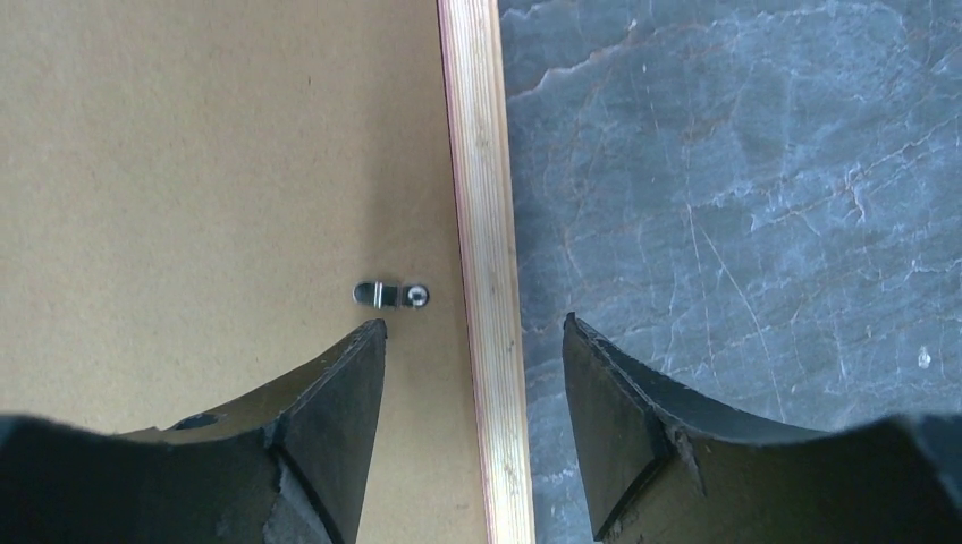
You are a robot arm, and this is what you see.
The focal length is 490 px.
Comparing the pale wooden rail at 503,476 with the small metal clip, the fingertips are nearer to the small metal clip.
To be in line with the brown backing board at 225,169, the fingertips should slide 7.0 cm left.
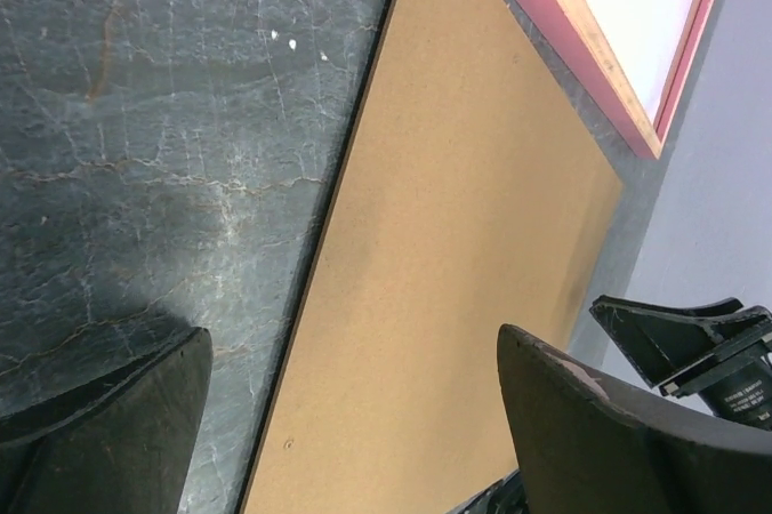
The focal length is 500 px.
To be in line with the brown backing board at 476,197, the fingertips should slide 6.6 cm right.
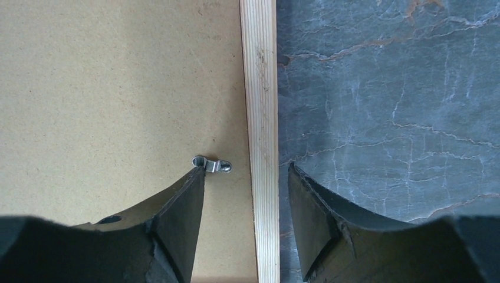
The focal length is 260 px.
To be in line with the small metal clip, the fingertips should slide 2.0 cm left.
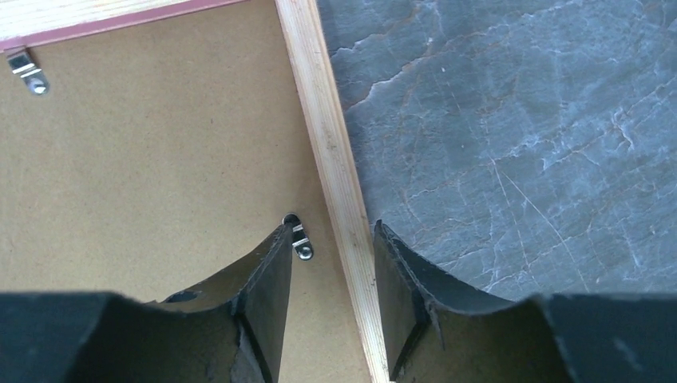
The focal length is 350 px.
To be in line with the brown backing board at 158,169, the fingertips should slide 7.4 cm left.
